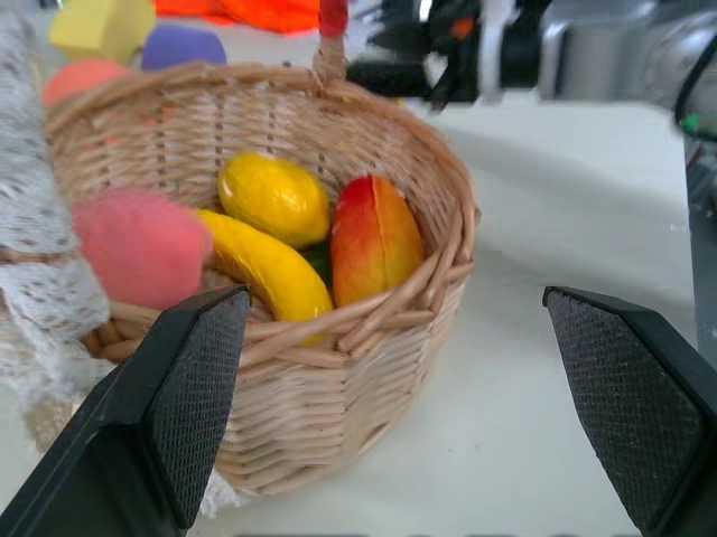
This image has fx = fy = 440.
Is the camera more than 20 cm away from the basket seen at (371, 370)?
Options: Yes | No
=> No
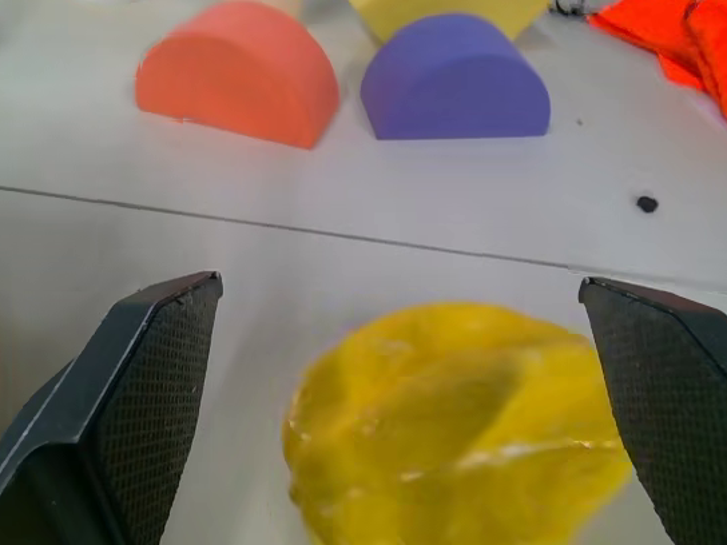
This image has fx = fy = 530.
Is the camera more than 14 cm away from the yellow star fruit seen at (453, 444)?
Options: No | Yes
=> No
